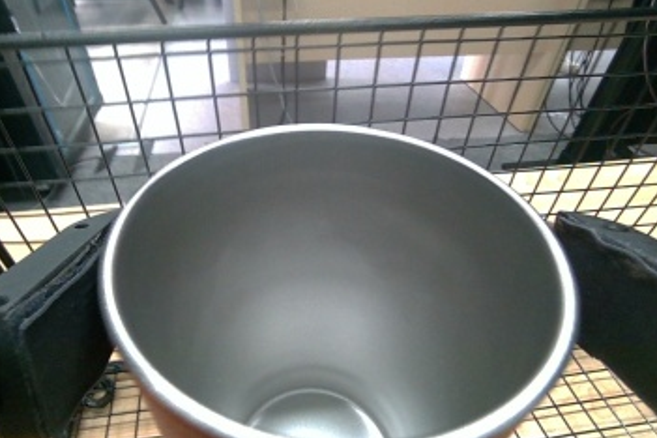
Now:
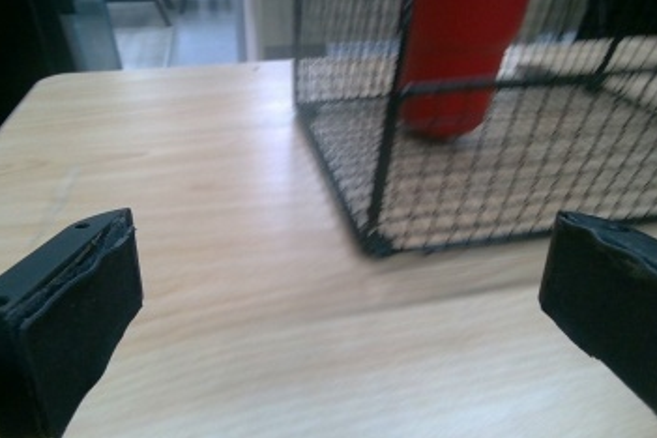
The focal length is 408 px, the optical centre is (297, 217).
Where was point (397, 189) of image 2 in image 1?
out of view
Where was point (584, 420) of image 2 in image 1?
out of view
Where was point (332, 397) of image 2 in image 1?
out of view
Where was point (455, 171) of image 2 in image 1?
out of view
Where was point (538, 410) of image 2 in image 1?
out of view
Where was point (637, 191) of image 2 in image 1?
out of view
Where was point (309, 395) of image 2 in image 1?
out of view
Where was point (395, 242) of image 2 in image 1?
out of view
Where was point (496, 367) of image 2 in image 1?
out of view
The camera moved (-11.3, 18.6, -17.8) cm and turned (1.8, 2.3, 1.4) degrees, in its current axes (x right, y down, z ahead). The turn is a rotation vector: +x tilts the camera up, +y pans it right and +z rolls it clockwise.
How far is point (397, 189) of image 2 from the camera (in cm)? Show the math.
Same point in image 1: out of view, so can't triangulate
Depth ≈ 28.0 cm
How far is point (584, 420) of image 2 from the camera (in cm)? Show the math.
Same point in image 1: out of view, so can't triangulate
Depth ≈ 16.4 cm
